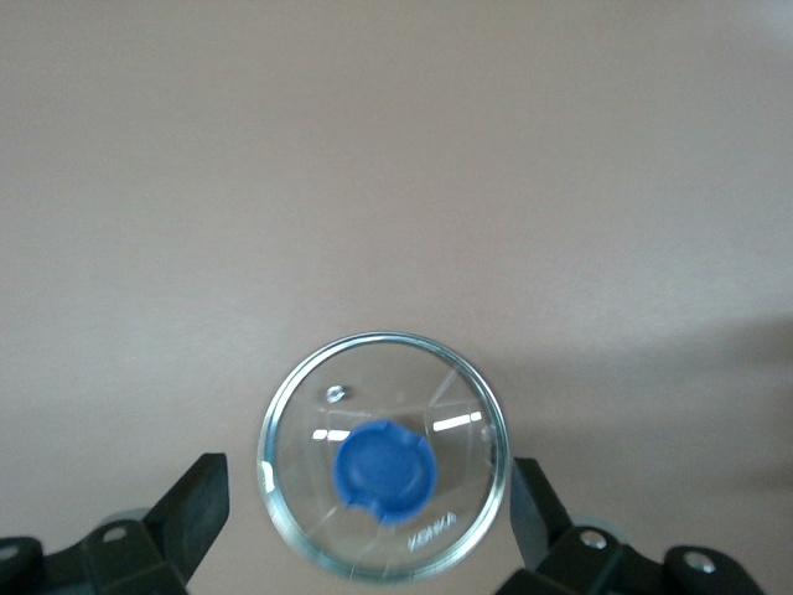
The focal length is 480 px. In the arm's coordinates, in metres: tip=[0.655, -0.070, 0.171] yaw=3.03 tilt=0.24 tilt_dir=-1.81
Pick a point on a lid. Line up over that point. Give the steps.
Lid: at (384, 455)
Spot straight below the gripper: (378, 438)
Gap right in the image ~ 0.004 m
Gap up in the image ~ -0.010 m
Image right, in the arm's axes = (cos(yaw), sin(yaw)) = (cos(3.03), sin(3.03)) = (-0.994, 0.111)
Image up, in the arm's axes = (-sin(yaw), cos(yaw)) = (-0.111, -0.994)
Move = gap right * image right + gap up * image up = 0.004 * (-0.994, 0.111) + (-0.010) * (-0.111, -0.994) = (-0.003, 0.010) m
New position = tip + move = (0.655, -0.070) + (-0.003, 0.010) = (0.652, -0.060) m
Length of the move = sqrt((-0.003)**2 + 0.010**2) = 0.010 m
Lined up already (within 0.02 m)? 0.010 < 0.02, so yes
